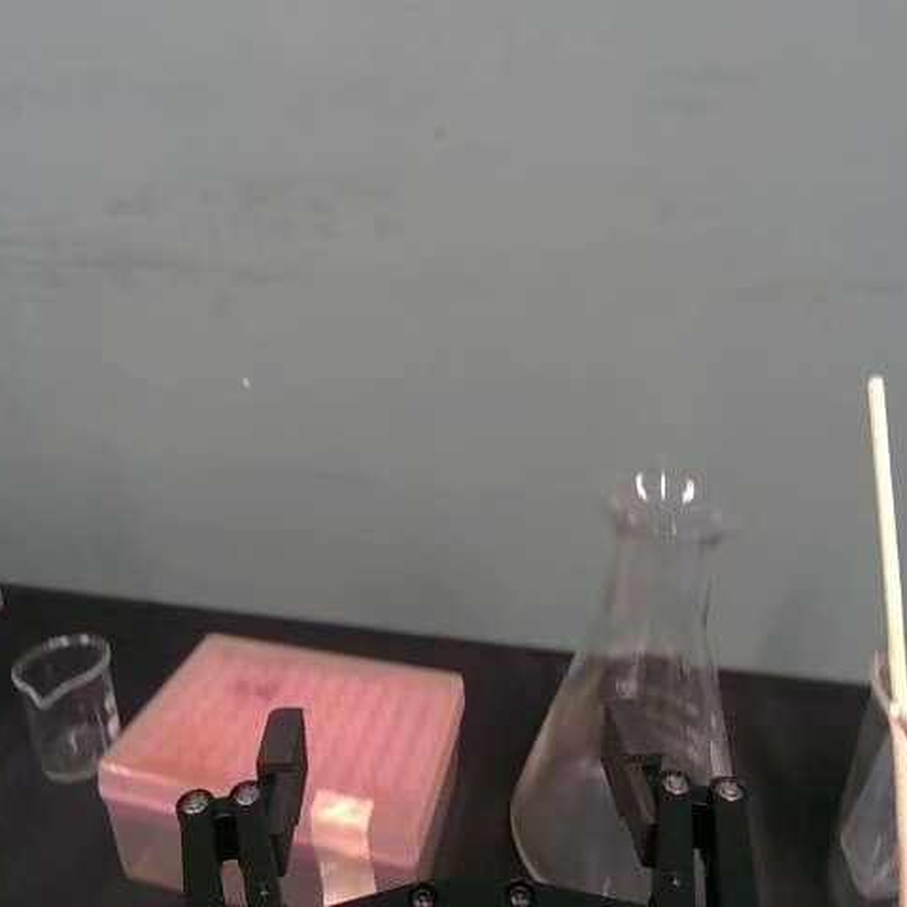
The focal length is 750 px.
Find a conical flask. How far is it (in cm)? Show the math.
Position in the image: (645, 662)
Endpoints: (572, 664), (723, 714)
Size in pixels = √((723 − 572)² + (714 − 664)²) = 159 px
Actual size ≈ 5.4 cm
Distance from the camera = focal length × actual size ÷ size in pixels = 750 × 5.4 ÷ 159 = 25.5 cm
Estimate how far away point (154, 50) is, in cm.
57.7
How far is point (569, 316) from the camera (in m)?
0.589
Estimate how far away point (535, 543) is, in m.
0.672
